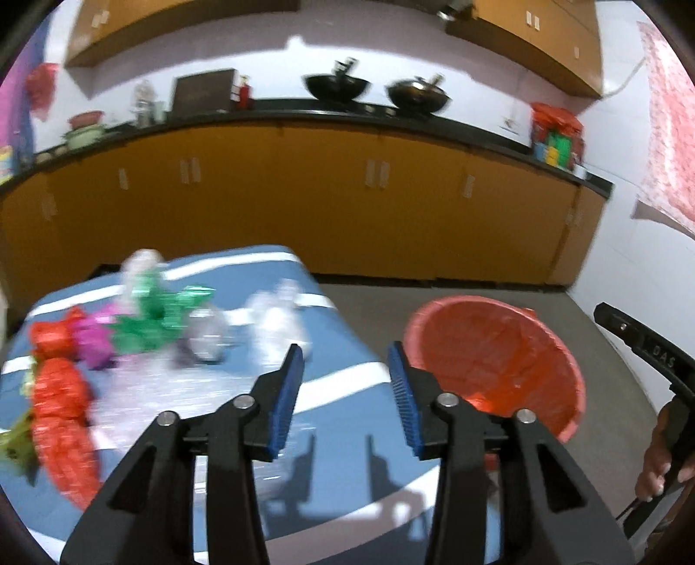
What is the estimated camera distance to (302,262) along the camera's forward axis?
1193mm

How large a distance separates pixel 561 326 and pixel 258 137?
5.754ft

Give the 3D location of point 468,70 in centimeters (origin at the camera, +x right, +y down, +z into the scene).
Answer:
(75.3, -131.6, 114.2)

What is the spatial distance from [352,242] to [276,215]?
346 mm

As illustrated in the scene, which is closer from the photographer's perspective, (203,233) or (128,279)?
(128,279)

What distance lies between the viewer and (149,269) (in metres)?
0.24

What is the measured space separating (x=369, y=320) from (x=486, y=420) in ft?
3.44

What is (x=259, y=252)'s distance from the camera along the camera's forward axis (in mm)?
452

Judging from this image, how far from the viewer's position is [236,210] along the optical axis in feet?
3.37

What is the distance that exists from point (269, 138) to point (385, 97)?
2.678 feet

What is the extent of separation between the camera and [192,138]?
83.2 cm

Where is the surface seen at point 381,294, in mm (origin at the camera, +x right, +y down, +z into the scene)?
(165, 60, 1274)

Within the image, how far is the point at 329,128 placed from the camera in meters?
0.88

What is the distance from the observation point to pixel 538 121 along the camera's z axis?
1.19 metres

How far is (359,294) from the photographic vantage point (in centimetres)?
125.6

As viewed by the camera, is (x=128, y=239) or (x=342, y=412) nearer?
(x=342, y=412)

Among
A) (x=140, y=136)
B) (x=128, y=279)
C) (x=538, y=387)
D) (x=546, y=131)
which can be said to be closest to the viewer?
(x=128, y=279)

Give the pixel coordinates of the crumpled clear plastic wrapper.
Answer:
(278,321)
